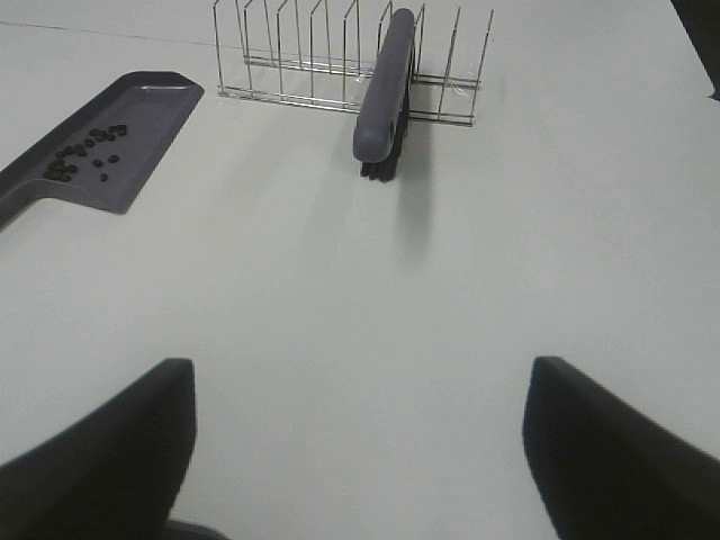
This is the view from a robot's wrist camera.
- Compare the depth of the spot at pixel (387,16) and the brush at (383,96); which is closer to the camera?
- the brush at (383,96)
